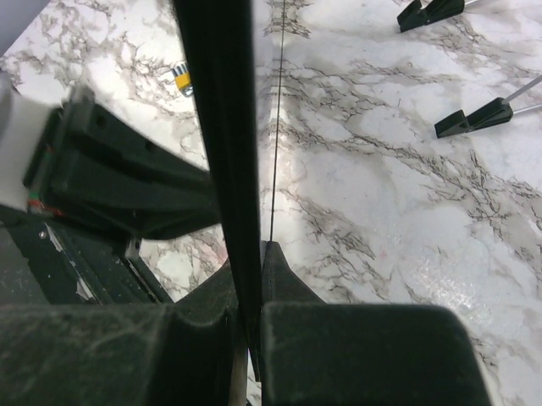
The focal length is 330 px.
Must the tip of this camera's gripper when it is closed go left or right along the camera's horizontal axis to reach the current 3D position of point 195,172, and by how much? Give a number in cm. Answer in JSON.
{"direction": "left", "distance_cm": 4.6}

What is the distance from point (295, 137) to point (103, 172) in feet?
0.91

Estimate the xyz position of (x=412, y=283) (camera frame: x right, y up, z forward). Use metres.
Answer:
(0.141, -0.081, 0.337)

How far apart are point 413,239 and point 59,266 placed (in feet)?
1.60

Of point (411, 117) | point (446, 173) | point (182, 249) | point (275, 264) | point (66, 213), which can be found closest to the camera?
point (275, 264)

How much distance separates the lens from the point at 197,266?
1.373ft

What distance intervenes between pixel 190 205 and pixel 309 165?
0.724 feet

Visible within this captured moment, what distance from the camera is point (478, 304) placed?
31.5 cm

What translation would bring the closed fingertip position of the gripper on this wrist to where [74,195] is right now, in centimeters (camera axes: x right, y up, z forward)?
(-9.5, 2.4, 1.9)

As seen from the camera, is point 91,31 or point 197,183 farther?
point 91,31

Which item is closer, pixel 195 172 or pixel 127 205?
pixel 127 205

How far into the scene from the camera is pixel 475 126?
344mm

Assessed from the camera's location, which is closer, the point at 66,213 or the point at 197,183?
the point at 66,213

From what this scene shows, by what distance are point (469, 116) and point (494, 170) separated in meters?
0.06

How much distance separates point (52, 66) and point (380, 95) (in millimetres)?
601

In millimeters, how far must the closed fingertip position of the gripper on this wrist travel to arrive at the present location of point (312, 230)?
241

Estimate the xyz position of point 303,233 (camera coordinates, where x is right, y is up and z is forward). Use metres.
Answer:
(0.035, -0.034, 0.386)

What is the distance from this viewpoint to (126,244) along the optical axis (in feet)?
0.78

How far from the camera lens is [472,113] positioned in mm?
341

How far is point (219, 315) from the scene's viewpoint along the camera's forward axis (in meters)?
0.07

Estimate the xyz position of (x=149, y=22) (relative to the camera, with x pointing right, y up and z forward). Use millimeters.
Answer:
(-212, 312, 563)

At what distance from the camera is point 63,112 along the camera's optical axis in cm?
18.3

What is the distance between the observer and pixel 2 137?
15.6 cm

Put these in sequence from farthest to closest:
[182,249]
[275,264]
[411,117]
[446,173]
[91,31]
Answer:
[91,31] → [182,249] → [411,117] → [446,173] → [275,264]

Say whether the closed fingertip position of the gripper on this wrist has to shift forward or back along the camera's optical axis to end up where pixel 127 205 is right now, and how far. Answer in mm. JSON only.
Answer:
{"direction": "forward", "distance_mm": 40}

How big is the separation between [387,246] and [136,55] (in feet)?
1.64

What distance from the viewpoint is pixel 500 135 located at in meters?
0.35
